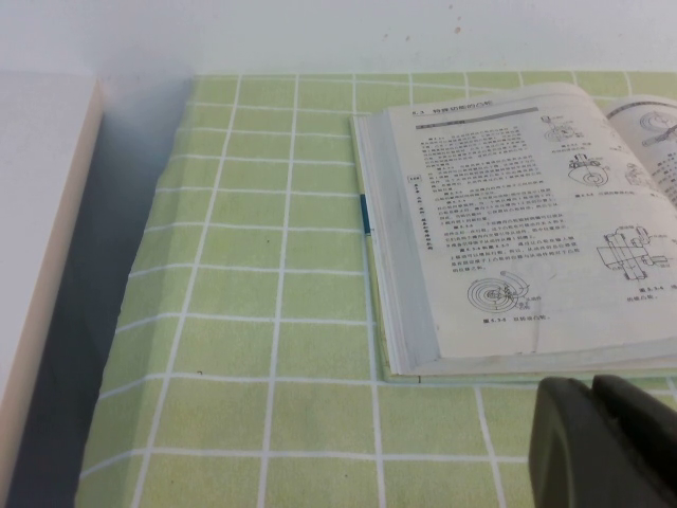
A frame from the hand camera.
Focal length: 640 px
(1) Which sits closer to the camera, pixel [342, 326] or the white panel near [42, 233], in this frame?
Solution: Pixel [342, 326]
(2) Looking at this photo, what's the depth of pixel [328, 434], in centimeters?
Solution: 29.5 cm
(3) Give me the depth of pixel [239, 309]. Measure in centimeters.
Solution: 35.5 cm
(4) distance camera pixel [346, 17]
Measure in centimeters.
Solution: 55.5 cm
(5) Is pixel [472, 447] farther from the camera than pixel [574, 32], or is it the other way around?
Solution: Pixel [574, 32]
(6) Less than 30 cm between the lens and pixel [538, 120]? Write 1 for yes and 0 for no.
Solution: 0
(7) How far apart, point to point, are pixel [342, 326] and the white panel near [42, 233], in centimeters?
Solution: 20.3 cm
